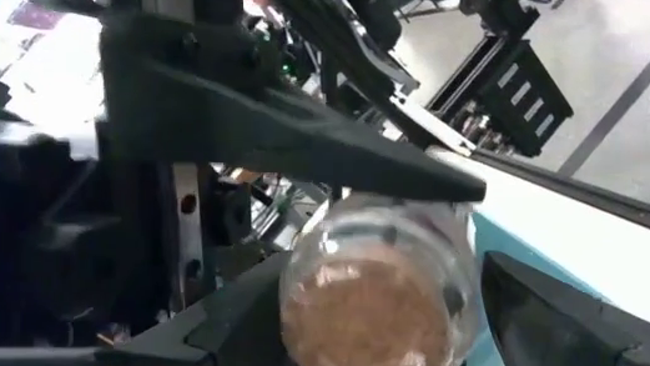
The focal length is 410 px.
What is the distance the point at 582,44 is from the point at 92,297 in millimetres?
2426

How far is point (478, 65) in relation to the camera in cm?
70.3

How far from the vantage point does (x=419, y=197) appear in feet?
0.282

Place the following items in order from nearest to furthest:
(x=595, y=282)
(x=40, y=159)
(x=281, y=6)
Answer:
(x=40, y=159), (x=595, y=282), (x=281, y=6)

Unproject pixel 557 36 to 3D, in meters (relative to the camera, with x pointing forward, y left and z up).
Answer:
(2.178, -1.291, 0.813)

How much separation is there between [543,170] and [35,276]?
1.602ft

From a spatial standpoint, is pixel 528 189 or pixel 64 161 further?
pixel 528 189

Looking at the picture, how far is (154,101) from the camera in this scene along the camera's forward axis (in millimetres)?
90

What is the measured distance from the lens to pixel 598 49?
6.095 ft

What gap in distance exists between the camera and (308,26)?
591 millimetres

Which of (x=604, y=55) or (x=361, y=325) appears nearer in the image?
(x=361, y=325)

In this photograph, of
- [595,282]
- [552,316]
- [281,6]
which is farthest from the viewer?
[281,6]

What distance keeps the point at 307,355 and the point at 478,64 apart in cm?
72.2

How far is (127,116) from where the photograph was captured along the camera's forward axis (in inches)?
3.65

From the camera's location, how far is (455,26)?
10.005ft

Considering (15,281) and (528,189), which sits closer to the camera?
(15,281)

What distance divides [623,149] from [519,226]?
1.343 metres

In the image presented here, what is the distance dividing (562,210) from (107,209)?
1.392ft

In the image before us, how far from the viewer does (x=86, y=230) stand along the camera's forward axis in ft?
0.326

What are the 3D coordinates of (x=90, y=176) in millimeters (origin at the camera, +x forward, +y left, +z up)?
(105, 58, 1)

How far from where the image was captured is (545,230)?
1.321ft

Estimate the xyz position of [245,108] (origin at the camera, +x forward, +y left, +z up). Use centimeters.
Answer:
(8.8, 1.7, 1.6)

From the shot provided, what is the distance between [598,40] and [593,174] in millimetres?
863
